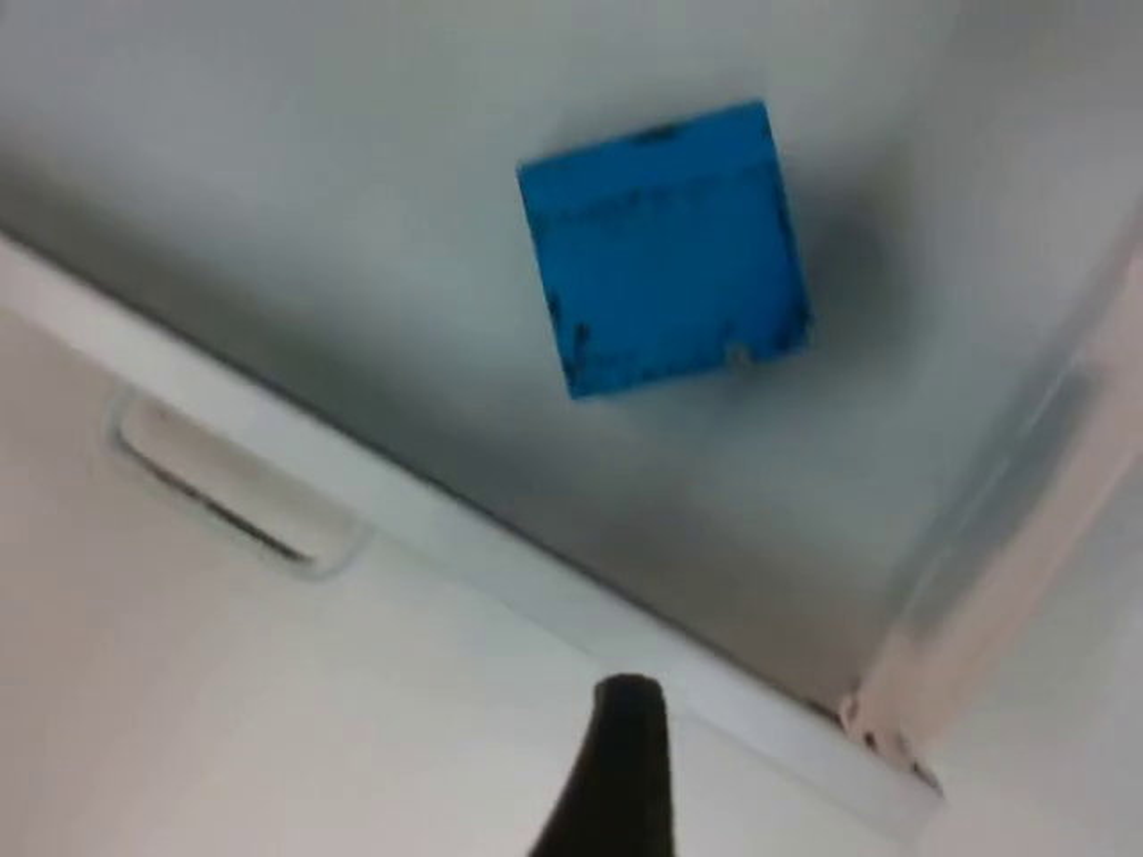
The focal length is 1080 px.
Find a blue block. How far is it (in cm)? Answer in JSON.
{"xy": [661, 227], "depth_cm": 22.0}
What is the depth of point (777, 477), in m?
0.272
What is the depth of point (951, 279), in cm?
27.4
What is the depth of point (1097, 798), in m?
0.265
